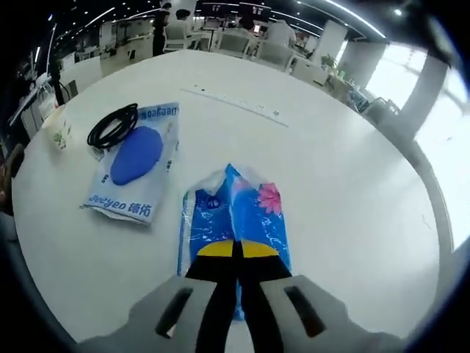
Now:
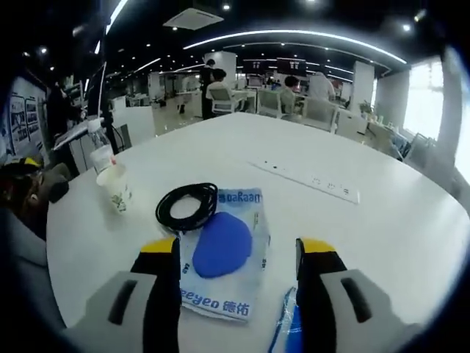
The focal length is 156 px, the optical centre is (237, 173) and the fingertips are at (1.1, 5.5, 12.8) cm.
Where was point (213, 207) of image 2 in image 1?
[134, 123]
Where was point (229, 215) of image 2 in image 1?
[146, 128]
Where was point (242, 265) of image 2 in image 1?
[151, 169]
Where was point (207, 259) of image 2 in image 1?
[121, 168]
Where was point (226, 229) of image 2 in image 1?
[141, 140]
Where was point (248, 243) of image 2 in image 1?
[158, 150]
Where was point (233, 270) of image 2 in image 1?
[142, 174]
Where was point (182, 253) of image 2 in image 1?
[103, 166]
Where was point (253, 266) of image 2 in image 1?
[160, 169]
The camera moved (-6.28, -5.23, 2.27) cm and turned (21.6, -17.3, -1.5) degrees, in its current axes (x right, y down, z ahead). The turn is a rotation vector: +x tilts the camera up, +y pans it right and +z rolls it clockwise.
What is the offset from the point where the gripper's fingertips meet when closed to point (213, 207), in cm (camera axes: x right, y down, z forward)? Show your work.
Match in image 1: (134, 123)
Lens distortion: too large to triangulate
Depth ≈ 25.0 cm
Right of the camera ≈ -4.0 cm
Down from the camera ≈ 5.6 cm
Offset = (right, down, depth) − fingertips = (-4.0, 5.6, 25.0) − (1.1, 5.5, 12.8) = (-5.1, 0.1, 12.2) cm
Would closing now pinch that exact spot? no
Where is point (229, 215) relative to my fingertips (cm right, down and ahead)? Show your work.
Match in image 1: (146, 128)
Lens distortion: too large to triangulate
Depth ≈ 24.1 cm
Right of the camera ≈ -1.3 cm
Down from the camera ≈ 6.8 cm
Offset = (right, down, depth) − fingertips = (-1.3, 6.8, 24.1) − (1.1, 5.5, 12.8) = (-2.4, 1.3, 11.3) cm
Would closing now pinch that exact spot? no
